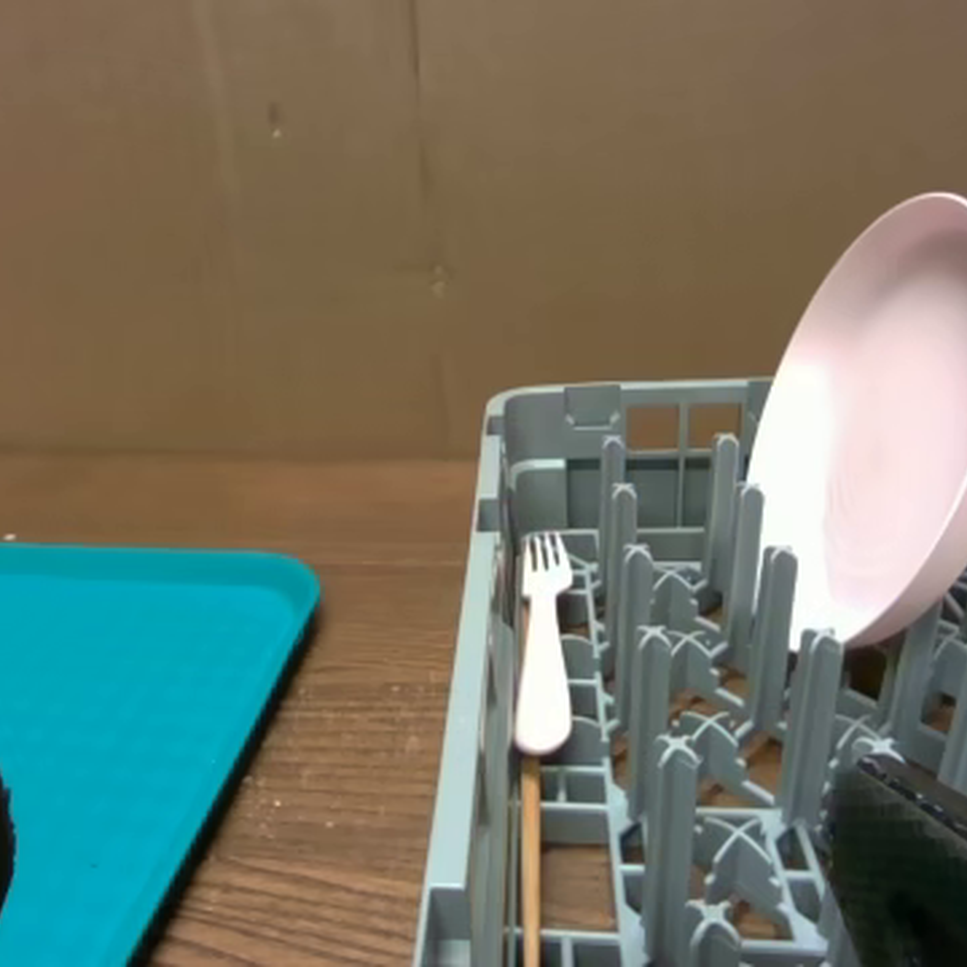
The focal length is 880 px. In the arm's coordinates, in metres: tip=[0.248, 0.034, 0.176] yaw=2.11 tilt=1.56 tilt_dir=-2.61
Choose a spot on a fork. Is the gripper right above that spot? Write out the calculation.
Fork: pixel (546, 659)
Going straight down, the gripper lands: below the image
Offset right in the image ≈ 0.042 m
Offset up in the image ≈ 0.229 m
Image right, in the arm's axes = (cos(yaw), sin(yaw)) = (cos(2.11), sin(2.11)) = (-0.513, 0.858)
Image up, in the arm's axes = (-sin(yaw), cos(yaw)) = (-0.858, -0.513)
Move = offset right × image right + offset up × image up = 0.042 × (-0.513, 0.858) + 0.229 × (-0.858, -0.513) = (-0.218, -0.081) m
Target = tip + move = (0.248, 0.034) + (-0.218, -0.081) = (0.030, -0.047) m
Distance to move = √((-0.218)² + (-0.081)²) = 0.233 m
Lined up (within 0.02 m)? 0.233 ≥ 0.02, so no
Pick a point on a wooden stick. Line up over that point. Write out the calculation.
Wooden stick: pixel (527, 874)
Going straight down, the gripper lands: below the image
Offset right in the image ≈ 0.023 m
Offset up in the image ≈ 0.131 m
Image right, in the arm's axes = (cos(yaw), sin(yaw)) = (cos(2.11), sin(2.11)) = (-0.513, 0.858)
Image up, in the arm's axes = (-sin(yaw), cos(yaw)) = (-0.858, -0.513)
Move = offset right × image right + offset up × image up = 0.023 × (-0.513, 0.858) + 0.131 × (-0.858, -0.513) = (-0.124, -0.047) m
Target = tip + move = (0.248, 0.034) + (-0.124, -0.047) = (0.124, -0.013) m
Distance to move = √((-0.124)² + (-0.047)²) = 0.133 m
Lined up already (within 0.02 m)? 0.133 ≥ 0.02, so no
